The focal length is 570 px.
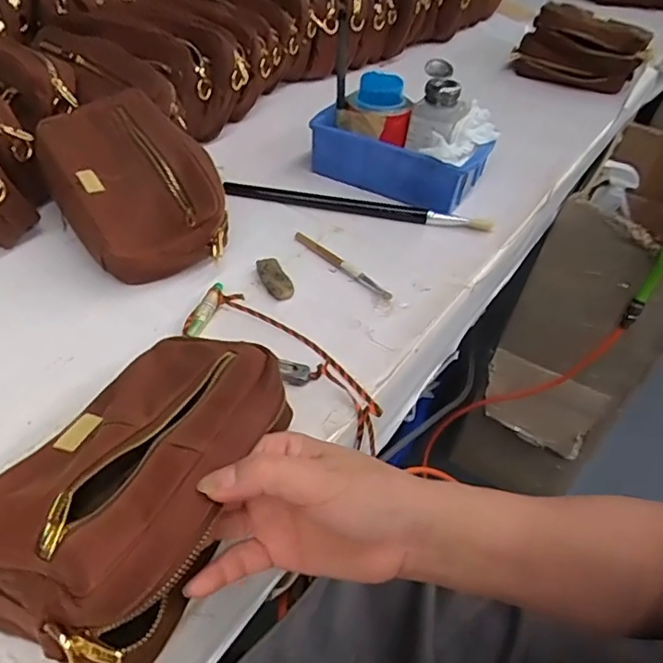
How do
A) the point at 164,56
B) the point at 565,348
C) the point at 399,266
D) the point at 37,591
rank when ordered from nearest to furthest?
the point at 37,591
the point at 399,266
the point at 164,56
the point at 565,348

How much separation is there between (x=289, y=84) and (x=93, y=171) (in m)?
0.530

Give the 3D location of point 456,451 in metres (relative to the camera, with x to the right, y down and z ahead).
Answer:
(0.264, 0.254, 1.200)

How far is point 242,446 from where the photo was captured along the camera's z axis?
0.291 meters

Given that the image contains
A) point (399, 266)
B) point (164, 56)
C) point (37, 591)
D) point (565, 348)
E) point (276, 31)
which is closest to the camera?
point (37, 591)

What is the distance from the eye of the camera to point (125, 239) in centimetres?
49.9

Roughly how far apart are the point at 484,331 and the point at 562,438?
263mm

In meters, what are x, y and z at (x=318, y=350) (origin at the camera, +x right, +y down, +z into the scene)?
(-0.011, 0.016, 0.478)

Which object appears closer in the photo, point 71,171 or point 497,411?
point 71,171

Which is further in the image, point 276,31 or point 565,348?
point 565,348

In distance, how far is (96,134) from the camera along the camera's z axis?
1.841 ft

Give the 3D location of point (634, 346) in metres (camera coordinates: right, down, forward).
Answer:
(0.489, 0.024, 0.919)

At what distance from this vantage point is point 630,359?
3.115 ft

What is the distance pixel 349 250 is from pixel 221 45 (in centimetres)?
33.2

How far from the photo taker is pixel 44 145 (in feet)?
1.812

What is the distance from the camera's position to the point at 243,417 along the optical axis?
30.3cm

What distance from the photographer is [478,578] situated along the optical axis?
316 mm

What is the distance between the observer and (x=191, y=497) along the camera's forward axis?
0.879 feet

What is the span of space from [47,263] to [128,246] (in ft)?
0.297

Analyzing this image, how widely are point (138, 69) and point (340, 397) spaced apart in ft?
1.500

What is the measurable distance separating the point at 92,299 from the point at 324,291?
20.4 cm

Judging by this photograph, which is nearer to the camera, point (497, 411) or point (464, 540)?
point (464, 540)

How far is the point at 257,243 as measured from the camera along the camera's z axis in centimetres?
58.4
